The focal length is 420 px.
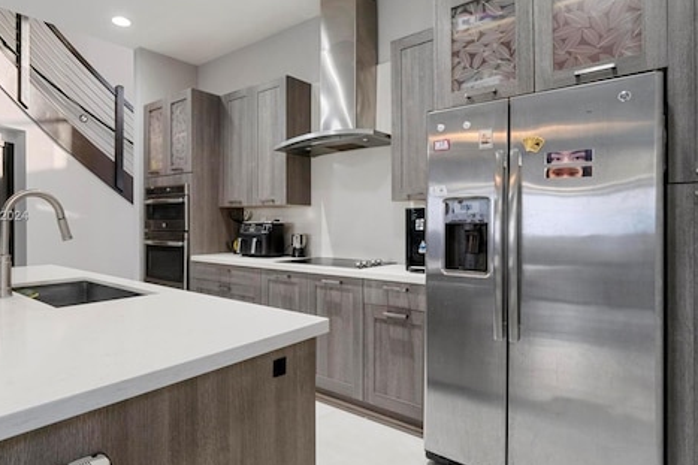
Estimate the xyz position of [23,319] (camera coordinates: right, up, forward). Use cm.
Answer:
(-97, -26, 119)

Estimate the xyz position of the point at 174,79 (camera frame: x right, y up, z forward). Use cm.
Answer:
(-193, 168, 447)

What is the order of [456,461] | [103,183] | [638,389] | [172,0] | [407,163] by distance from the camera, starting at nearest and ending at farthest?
[638,389] → [456,461] → [407,163] → [172,0] → [103,183]

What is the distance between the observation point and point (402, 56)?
110 inches

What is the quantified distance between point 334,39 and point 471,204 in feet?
6.06

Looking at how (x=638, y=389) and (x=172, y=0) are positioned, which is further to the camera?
(x=172, y=0)

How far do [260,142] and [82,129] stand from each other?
2.60 m

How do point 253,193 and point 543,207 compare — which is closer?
point 543,207

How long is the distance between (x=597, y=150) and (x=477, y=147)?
1.62 ft

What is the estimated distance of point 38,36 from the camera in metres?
4.29

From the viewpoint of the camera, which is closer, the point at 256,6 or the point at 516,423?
the point at 516,423

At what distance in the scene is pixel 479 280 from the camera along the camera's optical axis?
2.11 m

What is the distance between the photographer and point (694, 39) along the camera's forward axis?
1720 mm

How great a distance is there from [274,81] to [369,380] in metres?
2.50

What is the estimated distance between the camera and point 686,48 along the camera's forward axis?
1736 millimetres

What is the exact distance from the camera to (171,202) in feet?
12.8

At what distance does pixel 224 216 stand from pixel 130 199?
1757 mm

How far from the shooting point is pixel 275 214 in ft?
13.1

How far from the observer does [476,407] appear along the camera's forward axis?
214cm

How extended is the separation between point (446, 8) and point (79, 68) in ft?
15.2

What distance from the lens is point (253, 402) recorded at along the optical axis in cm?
107

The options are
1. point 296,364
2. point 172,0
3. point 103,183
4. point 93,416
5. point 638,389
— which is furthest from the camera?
point 103,183

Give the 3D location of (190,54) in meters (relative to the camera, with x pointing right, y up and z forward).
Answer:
(-1.72, 1.92, 4.38)
